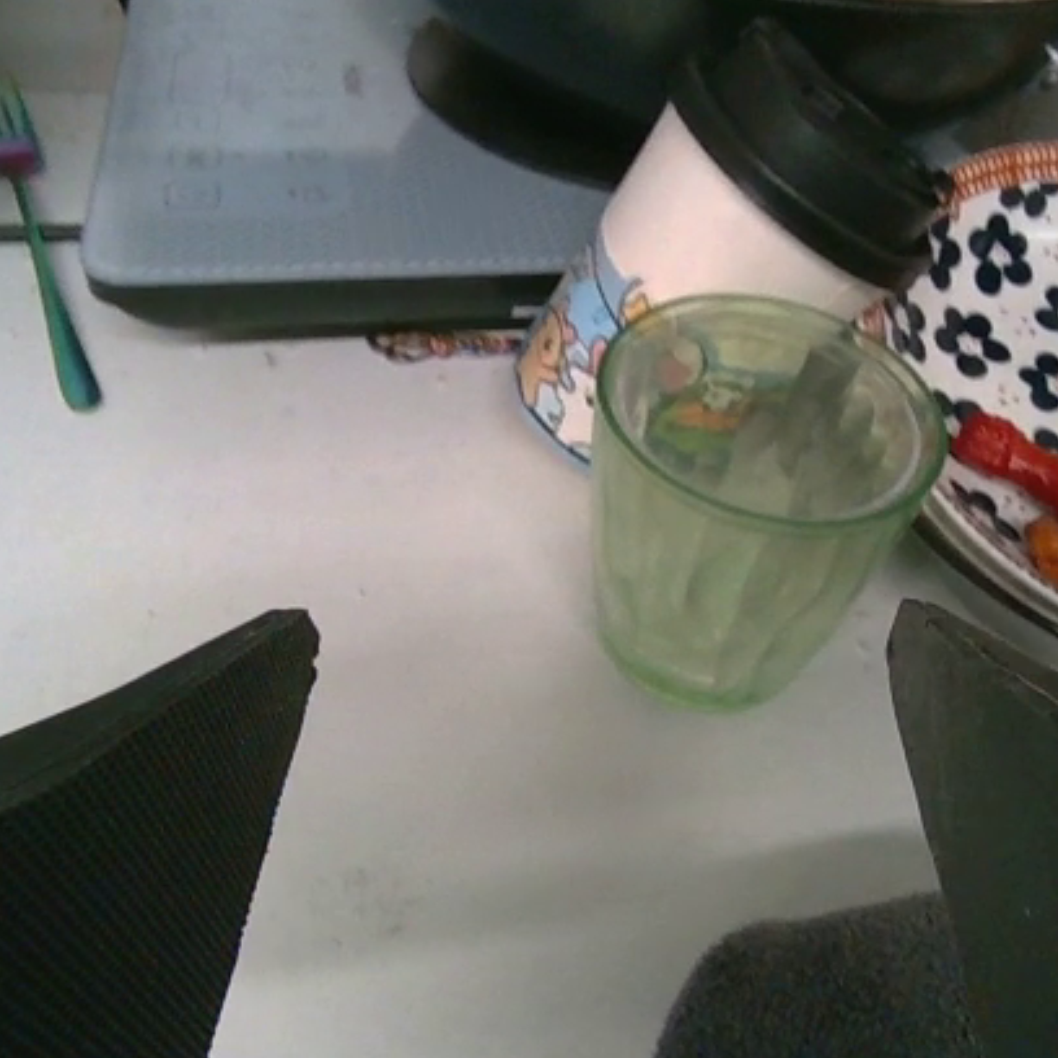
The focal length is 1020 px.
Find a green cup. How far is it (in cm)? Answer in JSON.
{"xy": [768, 447], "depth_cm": 29.0}
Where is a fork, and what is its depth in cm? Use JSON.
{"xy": [9, 143], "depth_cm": 42.3}
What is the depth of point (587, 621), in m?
0.301
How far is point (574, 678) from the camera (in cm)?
28.6
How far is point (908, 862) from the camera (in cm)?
25.9
